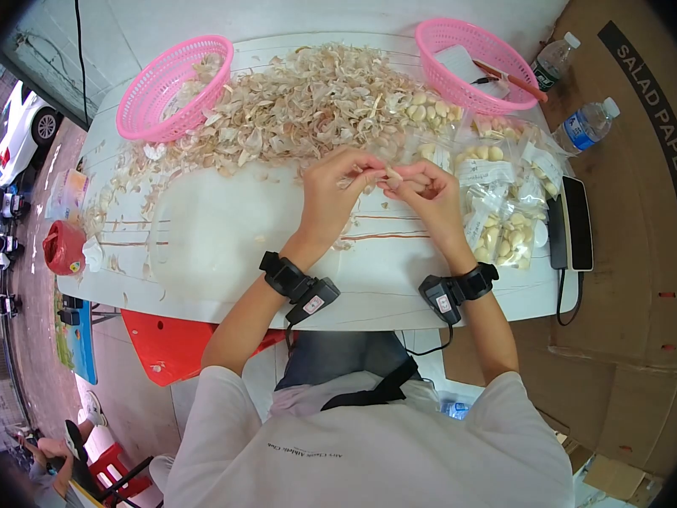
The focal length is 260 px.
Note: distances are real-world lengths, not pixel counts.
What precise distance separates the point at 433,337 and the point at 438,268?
811mm

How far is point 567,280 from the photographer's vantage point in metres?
0.334

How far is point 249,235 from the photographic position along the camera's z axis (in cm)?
35.2

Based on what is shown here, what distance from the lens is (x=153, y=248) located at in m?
0.357

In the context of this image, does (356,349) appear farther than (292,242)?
Yes

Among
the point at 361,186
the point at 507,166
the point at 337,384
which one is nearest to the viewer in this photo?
the point at 361,186

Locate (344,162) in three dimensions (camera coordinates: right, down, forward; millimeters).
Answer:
(6, -92, 249)

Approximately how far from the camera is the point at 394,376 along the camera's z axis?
0.431 m

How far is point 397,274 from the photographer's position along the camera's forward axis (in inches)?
13.84

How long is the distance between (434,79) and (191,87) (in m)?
0.466

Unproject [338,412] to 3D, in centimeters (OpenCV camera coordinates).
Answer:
(0.0, 21.6, 30.7)

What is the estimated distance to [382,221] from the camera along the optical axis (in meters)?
0.363

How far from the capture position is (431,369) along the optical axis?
3.333ft

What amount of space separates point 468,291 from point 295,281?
0.210 m

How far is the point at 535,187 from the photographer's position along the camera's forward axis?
30.6cm

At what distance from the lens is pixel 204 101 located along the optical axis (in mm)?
314

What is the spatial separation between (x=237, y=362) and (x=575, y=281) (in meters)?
0.578

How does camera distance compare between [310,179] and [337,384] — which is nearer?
[310,179]

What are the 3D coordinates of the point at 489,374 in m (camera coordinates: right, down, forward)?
(0.223, 0.179, 0.305)

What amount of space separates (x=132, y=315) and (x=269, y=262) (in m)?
0.618

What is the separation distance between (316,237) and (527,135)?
376mm

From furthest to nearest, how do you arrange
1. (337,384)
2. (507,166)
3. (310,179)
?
(337,384) > (507,166) > (310,179)

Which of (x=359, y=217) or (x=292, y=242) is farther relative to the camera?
(x=359, y=217)
